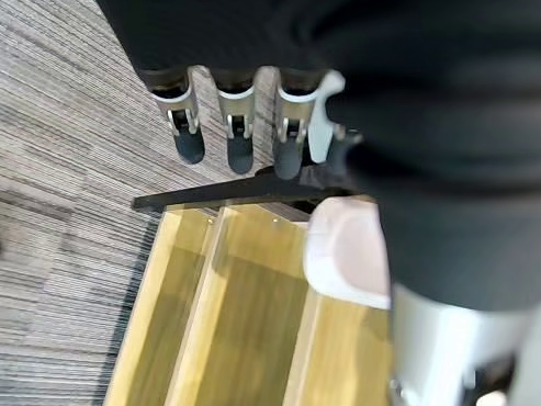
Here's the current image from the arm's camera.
**Which is the more faraway one, pixel (x=127, y=223) or pixel (x=11, y=105)? Tell me briefly.**
Pixel (x=127, y=223) lies farther out.

**Which is the more faraway one, pixel (x=86, y=160) or pixel (x=480, y=120)? Tell me briefly.**
Pixel (x=86, y=160) lies farther out.

**Could you work out the distance between pixel (x=127, y=223) and pixel (x=160, y=385), in inches? Tell me briefly.**
11.0 in or so.

**What distance is pixel (x=23, y=167) from the camera at, in inches? Tell me briefly.**
Roughly 21.2 in.

**i need the depth for pixel (x=113, y=327)
[inches] Tell me briefly.**
It's about 23.7 in away.

